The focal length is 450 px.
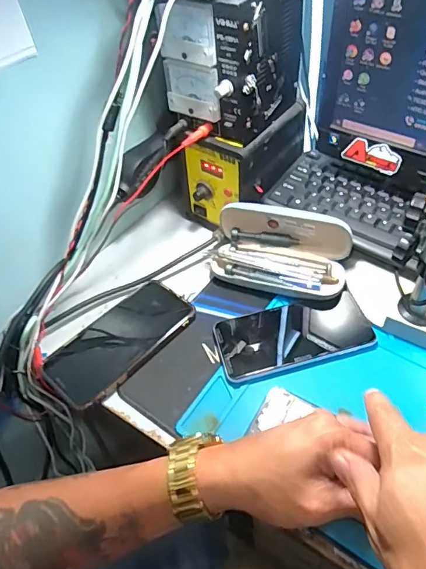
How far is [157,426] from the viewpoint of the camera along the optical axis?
0.446 metres

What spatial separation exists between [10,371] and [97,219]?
0.605 ft

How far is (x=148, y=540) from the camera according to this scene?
0.351 meters

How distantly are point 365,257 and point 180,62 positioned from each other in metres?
0.303

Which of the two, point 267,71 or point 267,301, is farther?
point 267,301

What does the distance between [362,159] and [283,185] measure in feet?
0.347

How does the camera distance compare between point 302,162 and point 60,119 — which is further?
point 302,162

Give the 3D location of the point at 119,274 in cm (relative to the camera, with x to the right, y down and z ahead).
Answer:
(-11.6, -1.4, 58.6)

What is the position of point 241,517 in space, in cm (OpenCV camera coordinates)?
(7.0, 51.9, 104.6)

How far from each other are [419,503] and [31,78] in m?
0.447

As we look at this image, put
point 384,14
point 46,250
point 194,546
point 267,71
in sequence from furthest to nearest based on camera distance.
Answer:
point 194,546, point 46,250, point 267,71, point 384,14

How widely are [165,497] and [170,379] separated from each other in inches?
6.03

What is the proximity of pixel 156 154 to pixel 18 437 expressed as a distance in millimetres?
402

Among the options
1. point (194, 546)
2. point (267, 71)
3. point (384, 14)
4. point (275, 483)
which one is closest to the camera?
point (275, 483)

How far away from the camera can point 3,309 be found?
0.517 meters

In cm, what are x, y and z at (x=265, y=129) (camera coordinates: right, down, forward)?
(6.3, -18.4, 52.2)

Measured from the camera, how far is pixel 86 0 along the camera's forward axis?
1.461ft

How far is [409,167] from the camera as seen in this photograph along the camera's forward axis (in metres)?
0.501

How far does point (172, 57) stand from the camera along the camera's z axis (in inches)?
18.67

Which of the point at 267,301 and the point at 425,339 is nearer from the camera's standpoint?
the point at 425,339

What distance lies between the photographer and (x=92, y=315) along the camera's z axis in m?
0.536

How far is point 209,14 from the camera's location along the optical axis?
1.391 feet

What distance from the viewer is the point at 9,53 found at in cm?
39.8
